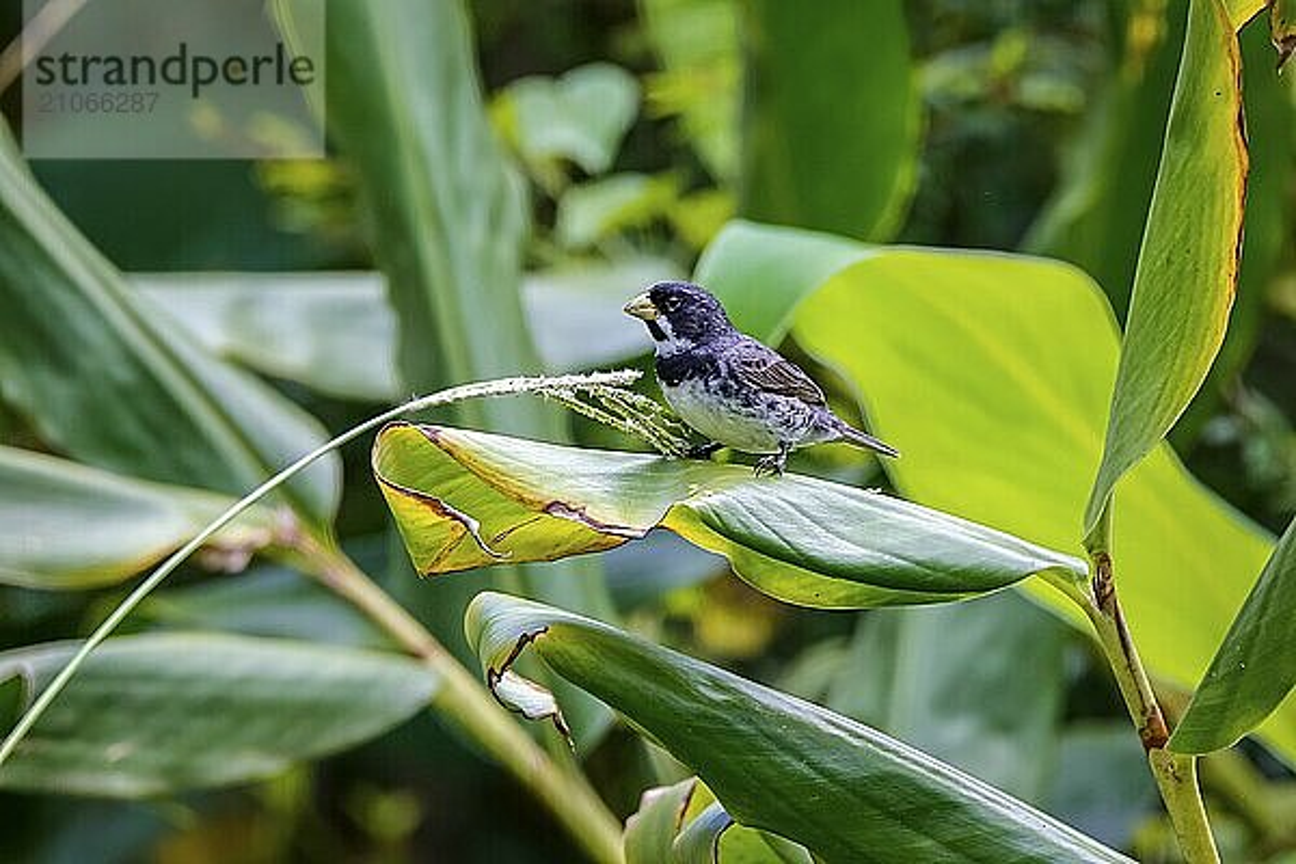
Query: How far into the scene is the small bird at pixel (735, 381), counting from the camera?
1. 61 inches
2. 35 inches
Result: 2
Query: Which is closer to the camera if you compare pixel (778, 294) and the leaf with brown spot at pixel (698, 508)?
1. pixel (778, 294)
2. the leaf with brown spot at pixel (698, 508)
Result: 2
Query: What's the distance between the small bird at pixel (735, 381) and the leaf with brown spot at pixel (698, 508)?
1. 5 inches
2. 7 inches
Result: 1
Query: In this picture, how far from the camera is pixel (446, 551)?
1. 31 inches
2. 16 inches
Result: 1
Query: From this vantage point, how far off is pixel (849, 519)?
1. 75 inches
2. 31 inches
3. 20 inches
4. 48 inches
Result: 2
